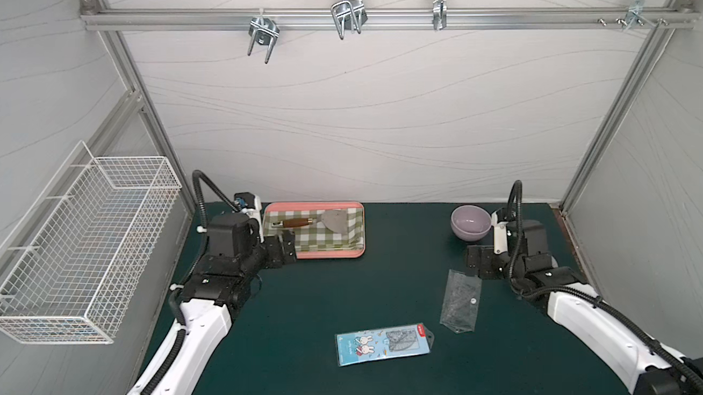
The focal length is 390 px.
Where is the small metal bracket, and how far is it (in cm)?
(439, 19), 79.4 cm
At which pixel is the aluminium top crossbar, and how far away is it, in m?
(91, 18), 0.781 m
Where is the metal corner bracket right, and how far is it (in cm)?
(636, 8), 77.8 cm
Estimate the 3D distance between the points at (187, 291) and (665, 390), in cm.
60.4
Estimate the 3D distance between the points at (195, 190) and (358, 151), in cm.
61.6
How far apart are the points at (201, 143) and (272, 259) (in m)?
0.532
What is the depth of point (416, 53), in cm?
90.5
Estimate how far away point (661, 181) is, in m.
0.886
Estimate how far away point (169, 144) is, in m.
1.067
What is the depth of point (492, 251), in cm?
79.4
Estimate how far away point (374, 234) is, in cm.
114.9
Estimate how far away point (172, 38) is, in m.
0.876
